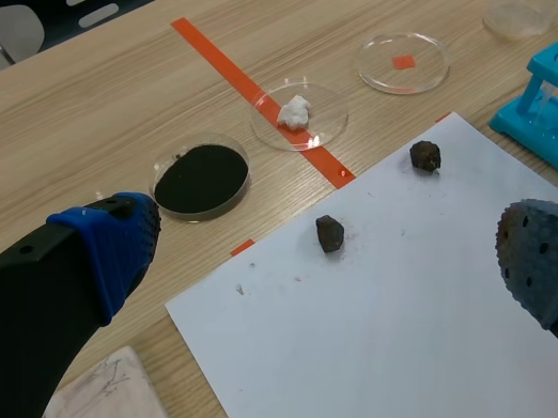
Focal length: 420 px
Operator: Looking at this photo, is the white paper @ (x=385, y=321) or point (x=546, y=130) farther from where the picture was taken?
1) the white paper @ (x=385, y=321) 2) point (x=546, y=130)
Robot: 2) point (x=546, y=130)
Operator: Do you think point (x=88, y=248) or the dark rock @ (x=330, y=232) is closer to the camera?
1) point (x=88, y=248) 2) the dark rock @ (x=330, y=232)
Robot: 1) point (x=88, y=248)
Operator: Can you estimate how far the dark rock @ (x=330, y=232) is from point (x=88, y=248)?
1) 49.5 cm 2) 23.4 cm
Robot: 2) 23.4 cm
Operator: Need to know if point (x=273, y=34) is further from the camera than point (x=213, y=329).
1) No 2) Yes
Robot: 2) Yes
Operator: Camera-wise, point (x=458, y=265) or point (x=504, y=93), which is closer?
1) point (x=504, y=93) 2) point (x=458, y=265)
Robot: 2) point (x=458, y=265)
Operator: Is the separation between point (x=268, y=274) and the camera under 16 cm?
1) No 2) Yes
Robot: 1) No
